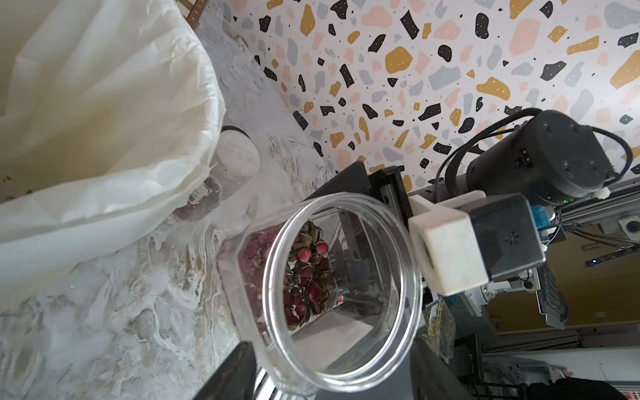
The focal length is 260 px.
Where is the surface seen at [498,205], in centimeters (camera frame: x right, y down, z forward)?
(7.9, 0.2, 10.8)

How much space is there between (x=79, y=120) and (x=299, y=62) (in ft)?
1.938

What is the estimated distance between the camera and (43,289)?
0.299m

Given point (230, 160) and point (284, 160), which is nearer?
point (230, 160)

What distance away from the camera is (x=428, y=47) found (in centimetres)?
59.5

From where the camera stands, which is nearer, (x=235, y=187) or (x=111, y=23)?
(x=111, y=23)

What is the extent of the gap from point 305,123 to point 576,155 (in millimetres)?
688

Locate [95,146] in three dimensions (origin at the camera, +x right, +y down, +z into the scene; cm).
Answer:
(-19.1, -4.3, 23.2)

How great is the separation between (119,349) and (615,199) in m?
0.969

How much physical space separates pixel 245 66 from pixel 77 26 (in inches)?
21.05

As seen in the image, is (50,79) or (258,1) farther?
(258,1)

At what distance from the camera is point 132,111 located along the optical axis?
0.650 ft

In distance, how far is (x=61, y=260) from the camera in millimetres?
97

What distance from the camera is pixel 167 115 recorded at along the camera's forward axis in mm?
178

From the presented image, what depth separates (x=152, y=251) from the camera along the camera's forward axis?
384 millimetres

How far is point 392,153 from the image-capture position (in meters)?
0.734

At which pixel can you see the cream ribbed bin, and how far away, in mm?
[91,107], 212 mm

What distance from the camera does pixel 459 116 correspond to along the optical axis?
0.630 metres
